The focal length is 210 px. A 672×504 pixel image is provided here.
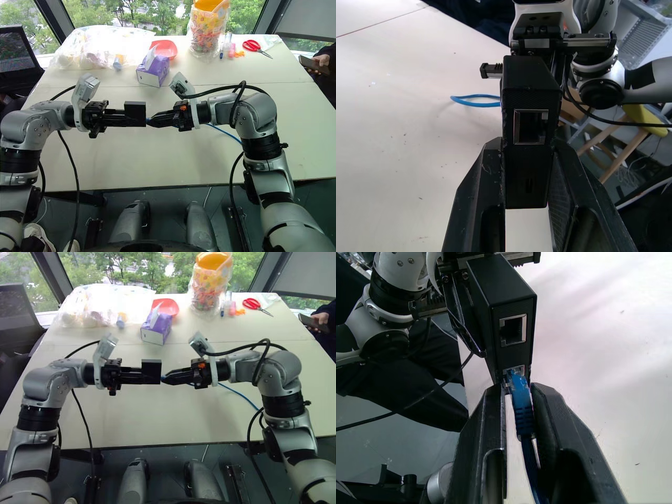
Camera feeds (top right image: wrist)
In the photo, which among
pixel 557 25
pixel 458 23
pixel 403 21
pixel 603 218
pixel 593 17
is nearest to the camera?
pixel 603 218

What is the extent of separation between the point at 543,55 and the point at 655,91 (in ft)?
0.723

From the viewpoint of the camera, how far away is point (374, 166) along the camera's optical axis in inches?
7.70

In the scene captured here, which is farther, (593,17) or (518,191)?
(593,17)

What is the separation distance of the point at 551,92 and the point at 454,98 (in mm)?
269

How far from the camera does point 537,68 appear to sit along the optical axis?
0.094 metres

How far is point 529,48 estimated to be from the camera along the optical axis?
160 mm

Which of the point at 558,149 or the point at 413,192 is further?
the point at 413,192

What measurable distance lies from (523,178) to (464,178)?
0.026 metres

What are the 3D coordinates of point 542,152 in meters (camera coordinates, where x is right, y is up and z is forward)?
(0.015, -0.010, 0.080)

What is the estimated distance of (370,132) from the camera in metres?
0.220

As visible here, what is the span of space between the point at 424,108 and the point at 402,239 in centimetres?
16.9

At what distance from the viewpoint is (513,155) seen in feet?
0.266

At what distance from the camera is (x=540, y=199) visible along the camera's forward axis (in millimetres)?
90

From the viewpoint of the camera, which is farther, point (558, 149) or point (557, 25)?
point (557, 25)

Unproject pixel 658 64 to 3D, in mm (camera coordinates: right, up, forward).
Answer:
(219, 89, 289)

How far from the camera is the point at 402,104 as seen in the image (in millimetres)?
270

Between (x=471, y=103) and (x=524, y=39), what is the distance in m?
0.188

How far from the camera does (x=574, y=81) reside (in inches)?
12.17

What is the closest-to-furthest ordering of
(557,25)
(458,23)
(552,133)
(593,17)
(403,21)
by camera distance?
(552,133)
(557,25)
(593,17)
(403,21)
(458,23)

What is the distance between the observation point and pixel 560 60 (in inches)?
6.63

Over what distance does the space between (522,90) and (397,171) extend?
7.05 inches

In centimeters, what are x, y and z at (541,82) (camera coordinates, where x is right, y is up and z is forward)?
(1.4, 1.7, 8.0)
